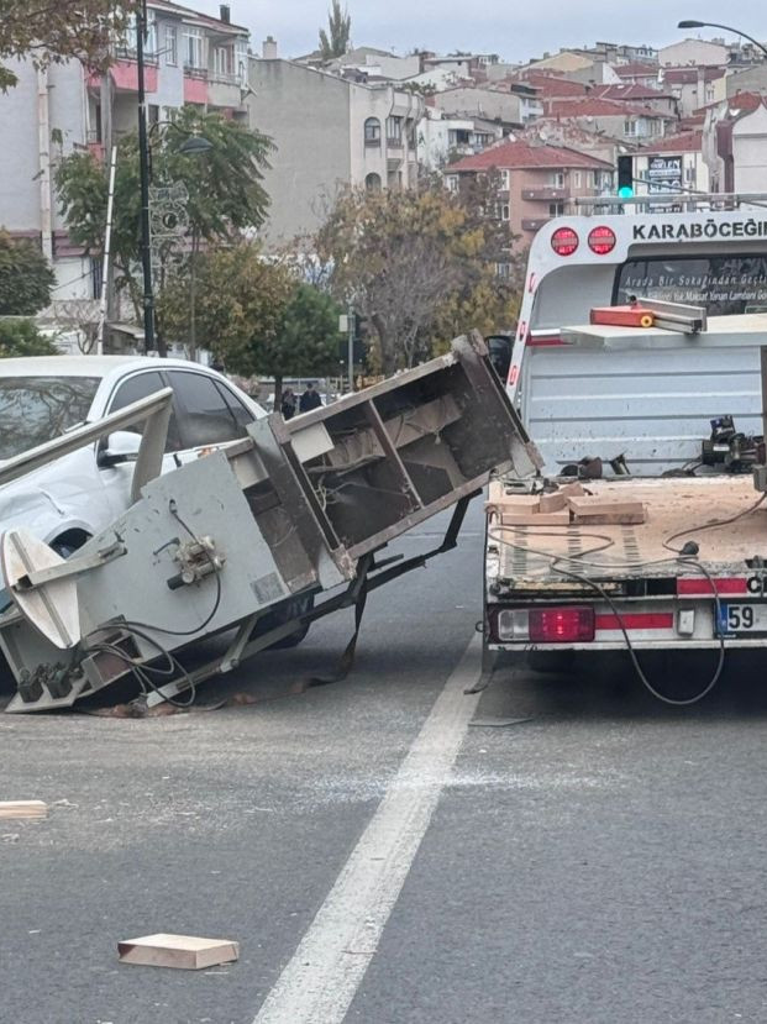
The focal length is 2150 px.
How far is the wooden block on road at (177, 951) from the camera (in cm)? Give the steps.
Opposite edges: (116, 946), (239, 957)
True size ≈ 32.2 cm
Apparent size = √((239 − 116)² + (957 − 946)²) = 123 px
Distance = focal length × true size / apparent size = 2150 × 32.2 / 123 = 562.8 cm
